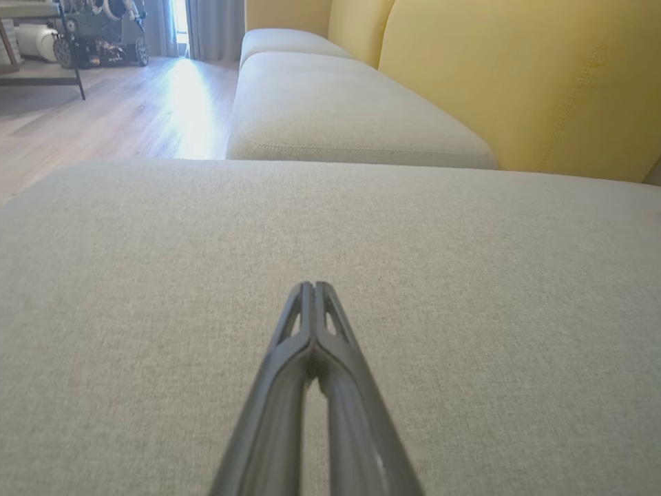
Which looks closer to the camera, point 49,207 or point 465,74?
point 49,207

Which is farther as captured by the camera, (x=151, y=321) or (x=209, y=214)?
(x=209, y=214)

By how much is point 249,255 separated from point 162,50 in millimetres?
3778

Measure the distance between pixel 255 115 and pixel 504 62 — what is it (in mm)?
568

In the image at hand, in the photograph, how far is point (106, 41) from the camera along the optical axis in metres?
2.603

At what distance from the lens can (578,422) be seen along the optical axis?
19.8 centimetres

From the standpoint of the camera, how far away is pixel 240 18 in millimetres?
3187

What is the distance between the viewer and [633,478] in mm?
180

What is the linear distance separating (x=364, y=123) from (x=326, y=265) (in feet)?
1.681

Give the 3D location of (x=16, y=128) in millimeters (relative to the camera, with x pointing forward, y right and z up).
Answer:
(1403, -1407, 541)

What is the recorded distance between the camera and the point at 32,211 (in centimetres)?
30.9

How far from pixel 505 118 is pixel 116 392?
86.4 cm

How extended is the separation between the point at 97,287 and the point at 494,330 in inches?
11.20

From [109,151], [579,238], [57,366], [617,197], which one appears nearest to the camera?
[57,366]

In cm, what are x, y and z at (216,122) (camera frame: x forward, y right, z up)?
(177.4, -60.5, 66.7)

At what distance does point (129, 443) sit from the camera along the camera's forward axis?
0.516ft

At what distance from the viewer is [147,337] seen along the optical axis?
0.663 ft

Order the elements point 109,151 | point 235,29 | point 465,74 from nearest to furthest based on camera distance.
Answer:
point 465,74 → point 109,151 → point 235,29

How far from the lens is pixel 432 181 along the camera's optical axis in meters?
0.436

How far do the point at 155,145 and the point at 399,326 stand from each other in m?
1.517

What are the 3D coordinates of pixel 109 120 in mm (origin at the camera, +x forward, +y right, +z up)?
(1612, -1098, 637)

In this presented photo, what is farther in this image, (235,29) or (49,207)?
(235,29)

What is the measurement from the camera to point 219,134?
5.338 feet
